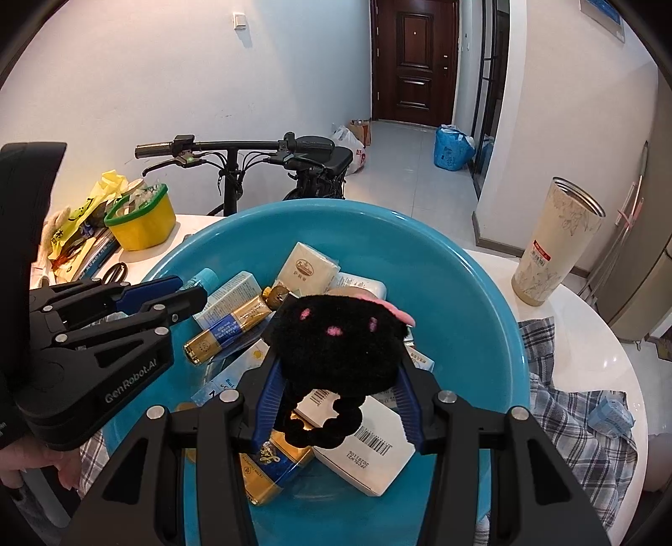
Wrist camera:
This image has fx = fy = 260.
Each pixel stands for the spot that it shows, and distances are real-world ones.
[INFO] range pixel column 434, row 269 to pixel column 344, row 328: 162 mm
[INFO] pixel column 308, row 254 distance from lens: 268 mm
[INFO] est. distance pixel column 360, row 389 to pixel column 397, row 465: 95 mm
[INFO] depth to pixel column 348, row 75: 2022 mm
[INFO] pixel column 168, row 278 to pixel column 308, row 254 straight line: 145 mm
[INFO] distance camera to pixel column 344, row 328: 101 mm
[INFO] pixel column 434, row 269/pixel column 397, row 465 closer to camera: Pixel column 397, row 465
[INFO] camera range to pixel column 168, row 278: 160 mm
